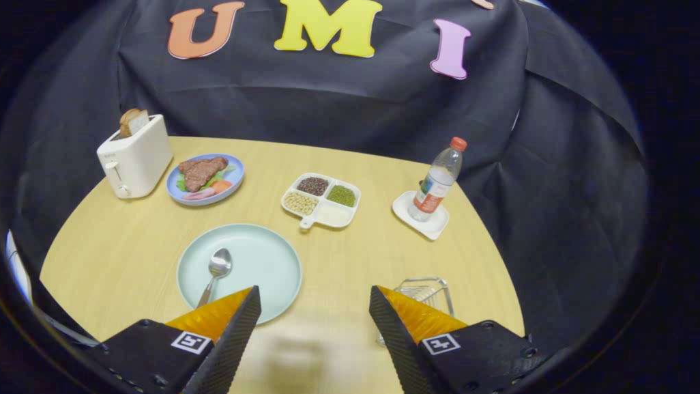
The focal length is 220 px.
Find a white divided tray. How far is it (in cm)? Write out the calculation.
Position in the image: (329, 215)
Edges: (284, 192), (354, 215)
Apparent span = √((354 - 284)² + (215 - 192)²) = 74 px
Physical span ≈ 16.6 cm
Depth = focal length × physical span / apparent span = 220 × 16.6 / 74 = 49.4 cm
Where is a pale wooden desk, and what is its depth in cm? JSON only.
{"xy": [351, 266], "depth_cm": 37.9}
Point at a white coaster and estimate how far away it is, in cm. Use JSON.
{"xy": [420, 219], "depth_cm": 48.2}
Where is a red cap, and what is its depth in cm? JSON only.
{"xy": [459, 144], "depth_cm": 36.6}
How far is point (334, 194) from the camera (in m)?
0.521
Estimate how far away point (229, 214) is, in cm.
44.1
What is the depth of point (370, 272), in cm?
37.2
